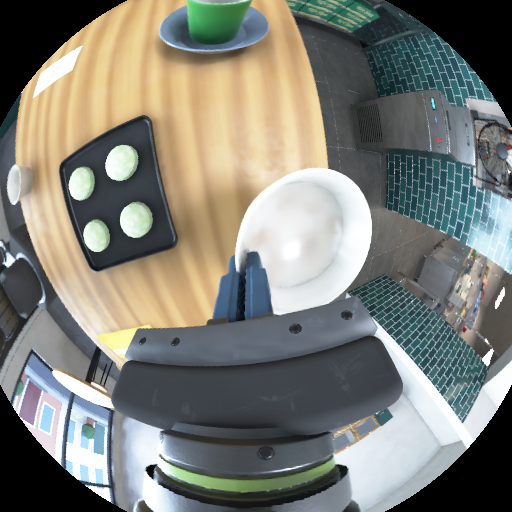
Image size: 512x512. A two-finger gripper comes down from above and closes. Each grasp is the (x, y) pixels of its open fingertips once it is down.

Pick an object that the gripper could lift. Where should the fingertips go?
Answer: [[128, 197], [150, 238]]

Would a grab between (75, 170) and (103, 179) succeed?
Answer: Yes

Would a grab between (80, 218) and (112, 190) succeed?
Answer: No

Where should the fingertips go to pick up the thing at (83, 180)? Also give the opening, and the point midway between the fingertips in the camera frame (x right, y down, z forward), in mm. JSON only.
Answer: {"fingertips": [[71, 199], [103, 169]], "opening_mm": 80, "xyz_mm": [-251, -105, 149]}

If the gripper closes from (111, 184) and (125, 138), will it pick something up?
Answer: Yes

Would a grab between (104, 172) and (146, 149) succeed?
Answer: Yes

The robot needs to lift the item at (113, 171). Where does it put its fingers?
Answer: [[120, 187], [131, 138]]

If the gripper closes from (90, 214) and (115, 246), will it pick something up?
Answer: Yes

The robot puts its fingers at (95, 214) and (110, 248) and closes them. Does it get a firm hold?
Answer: Yes

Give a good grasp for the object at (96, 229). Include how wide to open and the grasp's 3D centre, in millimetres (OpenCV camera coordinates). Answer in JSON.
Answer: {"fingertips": [[91, 213], [110, 251]], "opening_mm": 69, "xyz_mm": [-238, -35, 188]}

